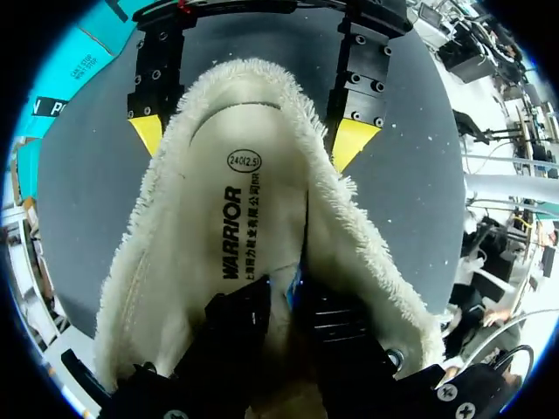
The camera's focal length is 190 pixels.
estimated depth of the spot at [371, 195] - 11.9cm
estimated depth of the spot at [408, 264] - 13.2cm
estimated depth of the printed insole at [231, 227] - 9.7cm
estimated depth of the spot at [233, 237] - 9.8cm
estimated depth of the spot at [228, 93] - 7.5cm
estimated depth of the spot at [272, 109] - 8.4cm
